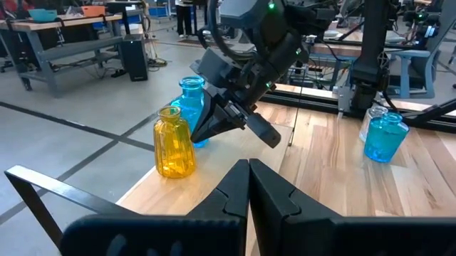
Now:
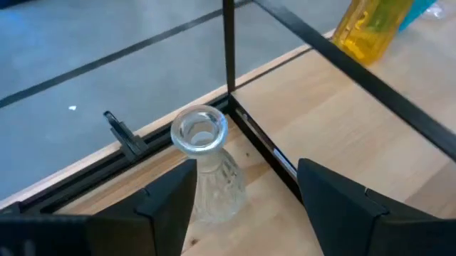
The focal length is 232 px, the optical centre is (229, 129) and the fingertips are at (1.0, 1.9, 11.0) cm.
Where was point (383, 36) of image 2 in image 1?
[190, 152]
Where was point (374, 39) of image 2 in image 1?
[186, 155]
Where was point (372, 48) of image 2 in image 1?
[188, 161]
